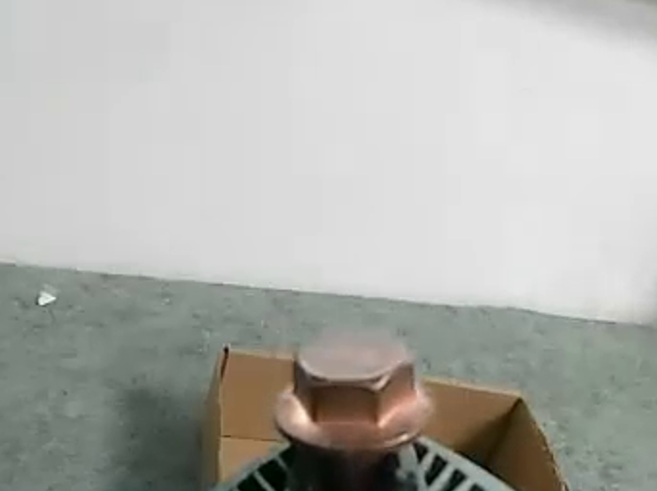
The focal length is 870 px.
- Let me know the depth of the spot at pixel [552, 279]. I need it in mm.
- About 617 millimeters.
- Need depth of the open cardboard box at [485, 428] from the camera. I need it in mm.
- About 430 millimeters.
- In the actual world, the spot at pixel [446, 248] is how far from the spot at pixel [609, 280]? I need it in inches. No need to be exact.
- About 6 inches.
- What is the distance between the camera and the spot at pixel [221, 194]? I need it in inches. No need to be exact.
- About 20 inches.
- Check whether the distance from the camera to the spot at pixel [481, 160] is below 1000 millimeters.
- Yes.
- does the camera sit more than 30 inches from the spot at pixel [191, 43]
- No.
